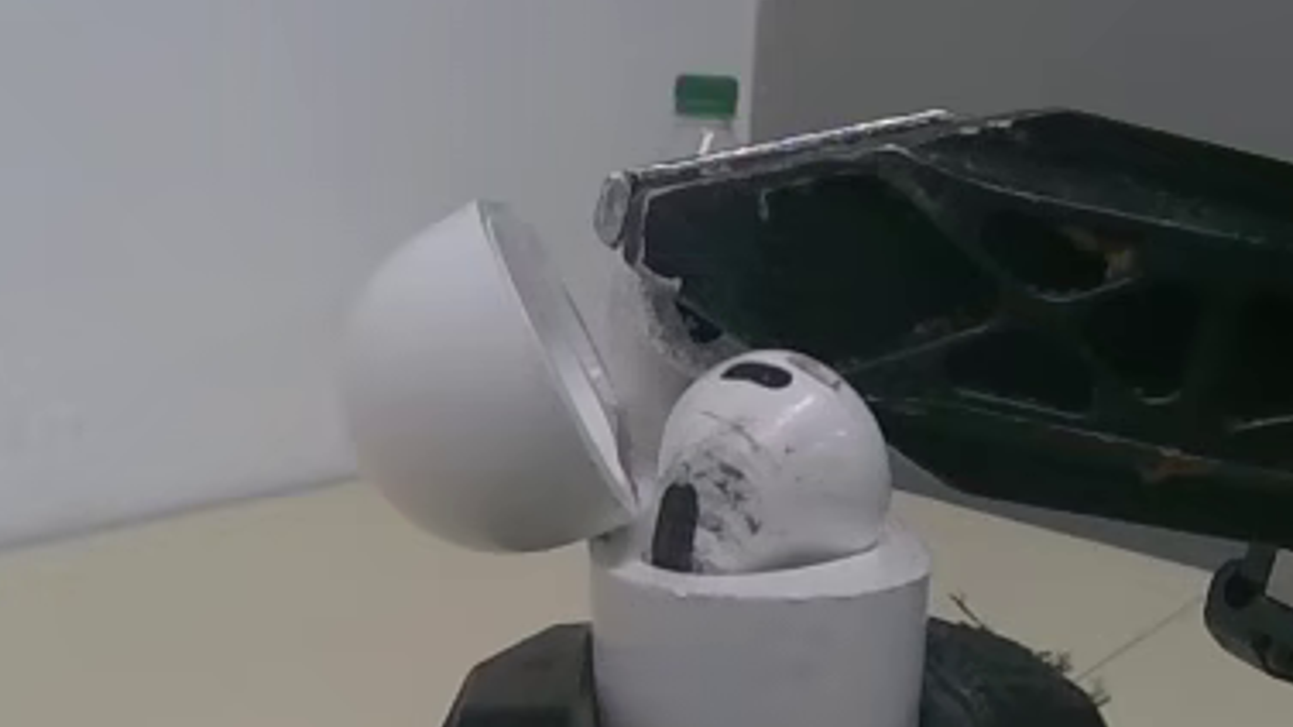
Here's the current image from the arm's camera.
Let's figure out how wide the lid is. Use a full sentence.
Side to side, the width of the lid is about 1.6 cm.
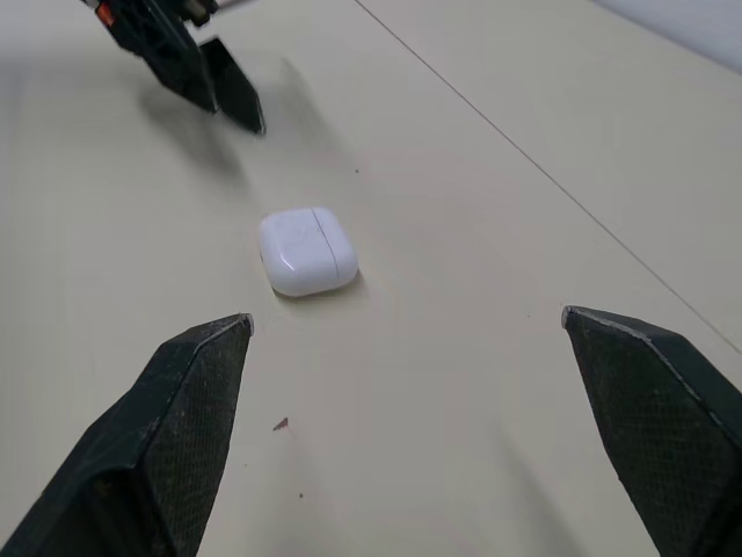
Let's figure out how wide the case is. Use a full sentence.
Side to side, the width of the case is about 4.5 cm.
